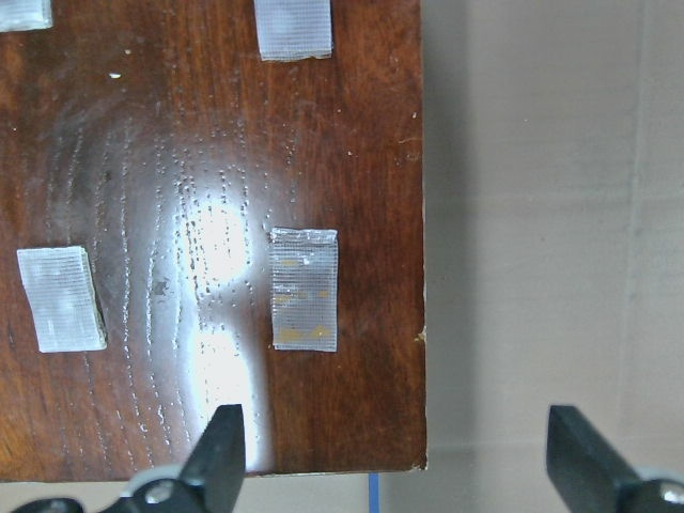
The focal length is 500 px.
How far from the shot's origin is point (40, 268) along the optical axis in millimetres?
232

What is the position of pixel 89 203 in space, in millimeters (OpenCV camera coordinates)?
(-119, -24, 227)

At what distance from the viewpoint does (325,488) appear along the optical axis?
0.488m

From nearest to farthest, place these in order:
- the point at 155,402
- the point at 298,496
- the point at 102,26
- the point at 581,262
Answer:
the point at 102,26 < the point at 155,402 < the point at 581,262 < the point at 298,496

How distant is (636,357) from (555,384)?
77 mm

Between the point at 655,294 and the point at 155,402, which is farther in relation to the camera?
the point at 655,294

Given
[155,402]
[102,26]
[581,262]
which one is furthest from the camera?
[581,262]

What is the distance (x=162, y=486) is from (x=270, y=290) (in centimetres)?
13.6

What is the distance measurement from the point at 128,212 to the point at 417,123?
13.6 cm

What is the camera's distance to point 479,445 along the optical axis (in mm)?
479

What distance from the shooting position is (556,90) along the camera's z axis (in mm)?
399

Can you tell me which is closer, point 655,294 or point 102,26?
point 102,26

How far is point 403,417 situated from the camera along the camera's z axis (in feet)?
0.819

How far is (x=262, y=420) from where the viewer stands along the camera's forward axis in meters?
0.251

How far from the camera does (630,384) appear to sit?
0.465m

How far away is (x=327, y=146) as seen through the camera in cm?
22.0

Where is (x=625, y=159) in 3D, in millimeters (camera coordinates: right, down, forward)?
(227, -79, 413)

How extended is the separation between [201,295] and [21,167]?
0.098 m

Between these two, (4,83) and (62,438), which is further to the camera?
(62,438)

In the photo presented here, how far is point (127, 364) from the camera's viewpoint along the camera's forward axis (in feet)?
0.801

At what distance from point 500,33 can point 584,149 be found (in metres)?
0.116

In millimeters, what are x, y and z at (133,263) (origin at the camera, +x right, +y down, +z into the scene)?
(-102, 4, 233)
